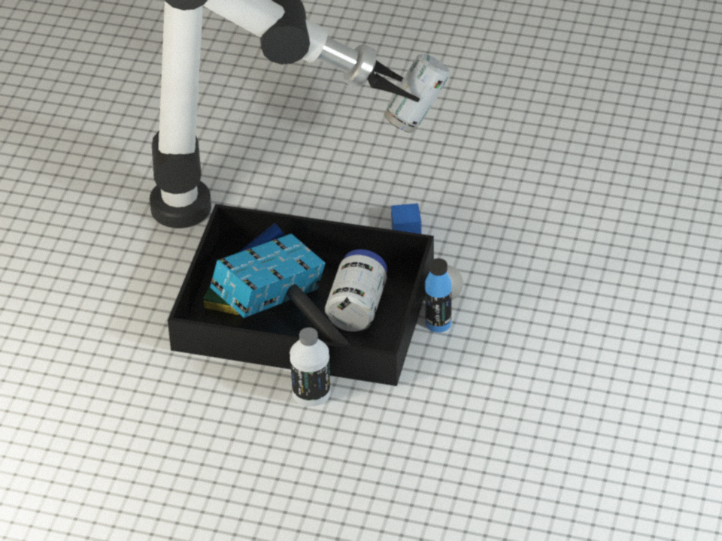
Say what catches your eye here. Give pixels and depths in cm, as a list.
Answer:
- cube (406, 218): 432.2 cm
- bottle (310, 370): 400.2 cm

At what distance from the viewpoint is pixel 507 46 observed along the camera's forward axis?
4.746m

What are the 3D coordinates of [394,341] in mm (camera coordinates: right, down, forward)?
(58, 123, 4166)

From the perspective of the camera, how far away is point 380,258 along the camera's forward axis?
421.6 cm

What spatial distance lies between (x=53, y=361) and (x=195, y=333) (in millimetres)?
254

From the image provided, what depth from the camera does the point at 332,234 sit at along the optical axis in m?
4.297

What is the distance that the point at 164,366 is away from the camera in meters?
4.139

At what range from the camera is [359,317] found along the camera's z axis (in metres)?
4.148

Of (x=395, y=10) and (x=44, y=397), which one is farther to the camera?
(x=395, y=10)

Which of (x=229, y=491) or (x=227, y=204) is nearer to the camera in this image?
(x=229, y=491)

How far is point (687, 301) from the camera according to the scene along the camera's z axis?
4.225 metres

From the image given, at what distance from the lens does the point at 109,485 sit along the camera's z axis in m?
3.947

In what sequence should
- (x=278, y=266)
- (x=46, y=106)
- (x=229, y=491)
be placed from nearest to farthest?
(x=229, y=491)
(x=278, y=266)
(x=46, y=106)

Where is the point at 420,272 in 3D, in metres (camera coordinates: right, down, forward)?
(0.104, 0.003, 4.184)

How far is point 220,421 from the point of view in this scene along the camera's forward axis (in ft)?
13.265

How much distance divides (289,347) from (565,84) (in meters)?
0.911

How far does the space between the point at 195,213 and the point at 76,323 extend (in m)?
0.317

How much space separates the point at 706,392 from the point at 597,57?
905 millimetres
